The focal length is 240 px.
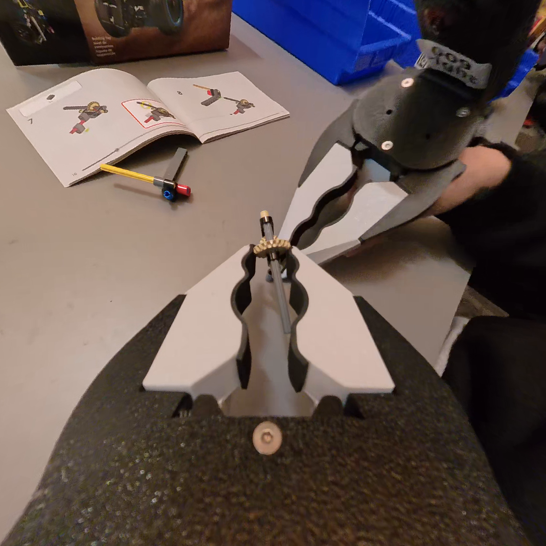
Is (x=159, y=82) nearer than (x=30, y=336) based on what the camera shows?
No

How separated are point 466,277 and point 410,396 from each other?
25.5 centimetres

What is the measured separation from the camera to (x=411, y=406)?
6.0 cm

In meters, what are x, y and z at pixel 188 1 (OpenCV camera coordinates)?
(-0.098, -0.314, 0.277)

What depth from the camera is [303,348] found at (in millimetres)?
74

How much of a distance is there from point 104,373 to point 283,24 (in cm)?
53.4

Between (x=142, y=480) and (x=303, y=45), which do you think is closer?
(x=142, y=480)

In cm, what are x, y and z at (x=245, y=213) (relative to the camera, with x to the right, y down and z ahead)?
(-2.6, -5.5, 21.9)

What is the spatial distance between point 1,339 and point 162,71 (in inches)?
12.68

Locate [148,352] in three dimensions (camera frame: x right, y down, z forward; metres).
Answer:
(-0.038, 0.024, 0.072)

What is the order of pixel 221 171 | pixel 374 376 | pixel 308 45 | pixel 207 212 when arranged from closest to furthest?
pixel 374 376 < pixel 207 212 < pixel 221 171 < pixel 308 45

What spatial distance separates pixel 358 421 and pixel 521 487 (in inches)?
7.43

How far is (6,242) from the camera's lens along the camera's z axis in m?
0.15

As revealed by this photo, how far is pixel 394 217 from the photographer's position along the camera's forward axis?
15.4 centimetres

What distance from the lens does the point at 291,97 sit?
13.29 inches

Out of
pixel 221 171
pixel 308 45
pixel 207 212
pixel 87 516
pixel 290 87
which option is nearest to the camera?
pixel 87 516

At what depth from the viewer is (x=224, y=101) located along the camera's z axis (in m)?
0.29

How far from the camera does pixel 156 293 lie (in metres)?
0.16

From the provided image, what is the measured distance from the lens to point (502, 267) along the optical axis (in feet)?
0.79

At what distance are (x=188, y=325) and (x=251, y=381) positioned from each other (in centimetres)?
9.1

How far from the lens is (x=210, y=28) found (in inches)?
12.39

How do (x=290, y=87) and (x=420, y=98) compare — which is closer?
(x=420, y=98)

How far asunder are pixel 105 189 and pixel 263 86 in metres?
0.27
